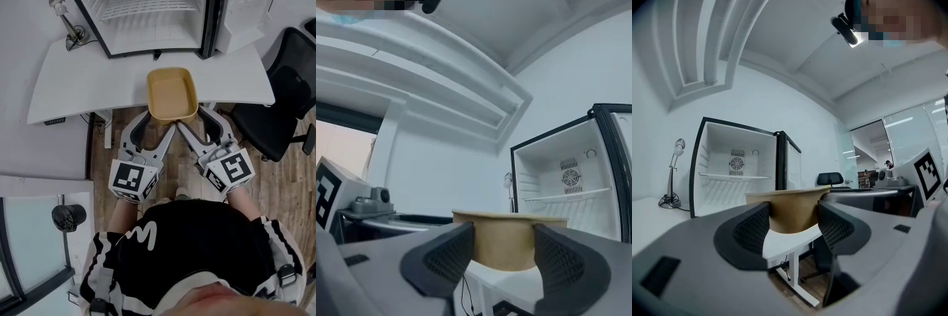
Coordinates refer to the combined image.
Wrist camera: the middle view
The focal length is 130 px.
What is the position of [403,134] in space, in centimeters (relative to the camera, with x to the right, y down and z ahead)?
(-51.0, -16.9, 90.7)

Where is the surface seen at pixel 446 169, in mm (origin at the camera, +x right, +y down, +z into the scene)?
(-215, 89, 997)

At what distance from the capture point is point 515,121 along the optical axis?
117.1 centimetres

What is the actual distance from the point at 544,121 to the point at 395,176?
44.20 inches

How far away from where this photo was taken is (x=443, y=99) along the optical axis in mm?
1168

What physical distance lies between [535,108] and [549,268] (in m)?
1.151

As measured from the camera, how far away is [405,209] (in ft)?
2.518

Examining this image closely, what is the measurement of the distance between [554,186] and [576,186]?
0.122 m

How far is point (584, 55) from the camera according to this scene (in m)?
0.616

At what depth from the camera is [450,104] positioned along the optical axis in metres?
1.194

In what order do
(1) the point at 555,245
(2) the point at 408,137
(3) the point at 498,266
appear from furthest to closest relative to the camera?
(2) the point at 408,137 > (3) the point at 498,266 > (1) the point at 555,245

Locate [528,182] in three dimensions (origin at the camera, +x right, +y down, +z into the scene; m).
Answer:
(0.266, 0.121, 0.577)

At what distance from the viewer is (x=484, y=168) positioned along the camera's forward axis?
46.27 inches

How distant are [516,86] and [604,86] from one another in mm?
668

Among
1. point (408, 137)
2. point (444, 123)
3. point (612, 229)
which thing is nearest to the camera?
point (612, 229)

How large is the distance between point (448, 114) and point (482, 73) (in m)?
0.702

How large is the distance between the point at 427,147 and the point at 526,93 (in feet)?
3.066

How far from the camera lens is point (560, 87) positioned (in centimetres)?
77.7

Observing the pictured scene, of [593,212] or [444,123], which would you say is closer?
[593,212]

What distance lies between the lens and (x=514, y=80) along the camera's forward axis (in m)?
0.913

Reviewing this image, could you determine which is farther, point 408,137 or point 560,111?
point 408,137

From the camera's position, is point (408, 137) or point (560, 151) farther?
point (408, 137)

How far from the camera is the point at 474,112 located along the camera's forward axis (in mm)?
1306
